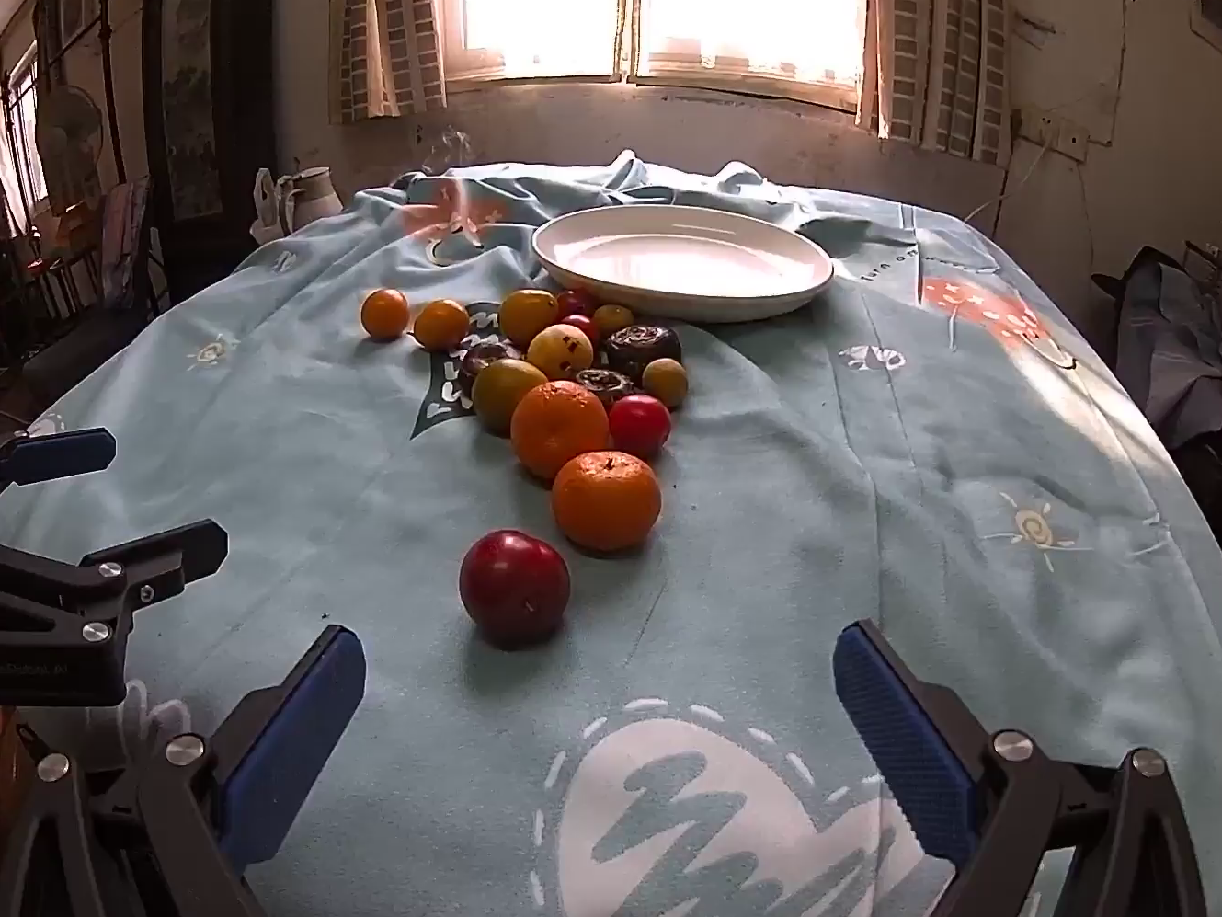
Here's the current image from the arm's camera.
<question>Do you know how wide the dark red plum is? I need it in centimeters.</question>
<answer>3.9</answer>
